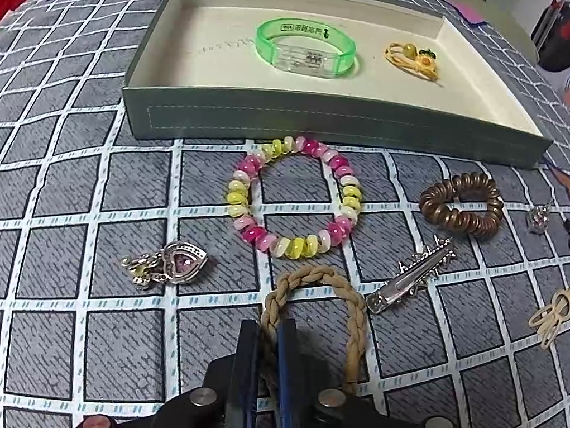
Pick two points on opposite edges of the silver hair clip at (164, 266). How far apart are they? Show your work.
Actual size: about 3.2 cm
Edges: (132, 277), (206, 253)
Size in pixels = sqrt((206 - 132)^2 + (277 - 253)^2) = 78 px
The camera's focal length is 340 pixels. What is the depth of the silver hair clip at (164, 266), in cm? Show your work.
Distance from the camera = focal length * actual size / size in pixels = 340 * 3.2 / 78 = 13.9 cm
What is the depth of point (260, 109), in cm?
16.6
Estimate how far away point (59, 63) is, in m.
0.217
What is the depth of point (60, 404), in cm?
10.5
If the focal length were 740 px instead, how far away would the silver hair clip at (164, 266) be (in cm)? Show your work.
Distance from the camera = focal length * actual size / size in pixels = 740 * 3.2 / 78 = 30.4 cm
